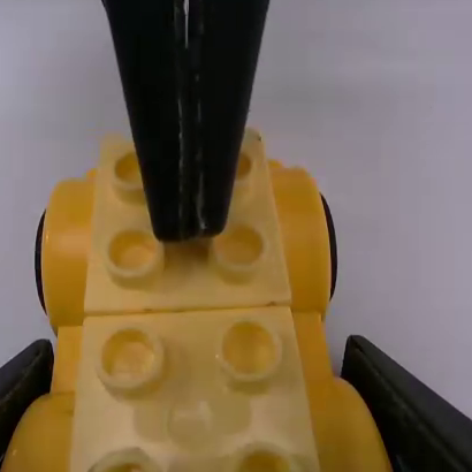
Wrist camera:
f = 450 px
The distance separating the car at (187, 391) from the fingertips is 3.8cm.
